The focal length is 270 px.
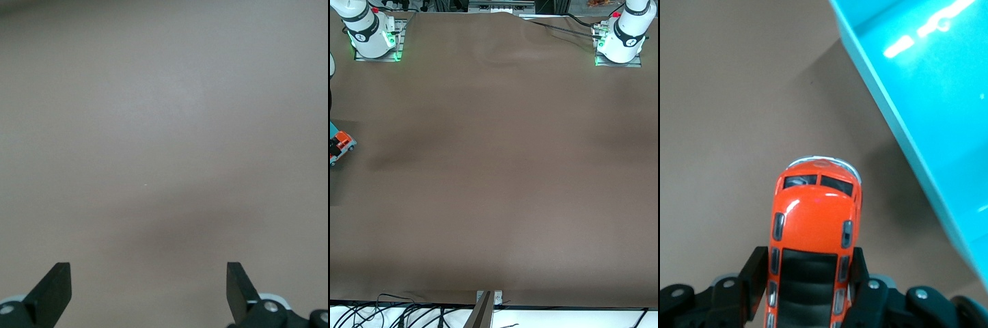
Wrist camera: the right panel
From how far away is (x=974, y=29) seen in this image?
11.74 inches

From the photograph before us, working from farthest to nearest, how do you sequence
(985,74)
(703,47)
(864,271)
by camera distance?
(703,47)
(985,74)
(864,271)

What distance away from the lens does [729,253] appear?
0.336 meters

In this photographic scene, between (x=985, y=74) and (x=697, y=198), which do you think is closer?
(x=985, y=74)

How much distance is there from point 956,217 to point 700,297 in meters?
0.295

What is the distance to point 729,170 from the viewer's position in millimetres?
329

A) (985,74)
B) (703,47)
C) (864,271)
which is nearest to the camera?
(864,271)

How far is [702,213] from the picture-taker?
335 millimetres

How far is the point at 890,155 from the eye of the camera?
31.5cm

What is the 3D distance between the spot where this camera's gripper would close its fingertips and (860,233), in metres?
0.170

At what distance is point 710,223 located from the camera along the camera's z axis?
0.335m

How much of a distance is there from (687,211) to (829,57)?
0.261 meters

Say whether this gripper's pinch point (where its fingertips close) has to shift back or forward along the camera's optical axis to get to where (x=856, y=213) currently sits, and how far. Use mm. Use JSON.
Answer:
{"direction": "back", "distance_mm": 31}

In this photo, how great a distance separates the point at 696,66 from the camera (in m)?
0.323

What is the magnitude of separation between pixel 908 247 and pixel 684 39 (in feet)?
1.224

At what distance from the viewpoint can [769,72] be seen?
1.043ft

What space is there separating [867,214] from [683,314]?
24.5cm

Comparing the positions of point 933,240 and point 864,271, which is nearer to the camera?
point 864,271

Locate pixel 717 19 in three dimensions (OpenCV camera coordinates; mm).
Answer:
(-128, -174, 318)

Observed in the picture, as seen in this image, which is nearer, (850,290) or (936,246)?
(850,290)

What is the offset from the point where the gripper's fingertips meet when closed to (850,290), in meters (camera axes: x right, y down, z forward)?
(0.022, 0.003, -0.031)

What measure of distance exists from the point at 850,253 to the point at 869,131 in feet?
0.678

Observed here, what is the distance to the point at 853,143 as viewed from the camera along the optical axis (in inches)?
12.49

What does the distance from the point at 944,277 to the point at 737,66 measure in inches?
14.20

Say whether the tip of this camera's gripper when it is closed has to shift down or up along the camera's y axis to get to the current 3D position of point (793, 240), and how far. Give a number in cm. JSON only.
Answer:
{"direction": "up", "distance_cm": 2.3}

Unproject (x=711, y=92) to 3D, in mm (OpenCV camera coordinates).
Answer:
(-138, -87, 324)

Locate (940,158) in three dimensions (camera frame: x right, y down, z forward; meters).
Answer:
(0.139, -0.007, 0.312)
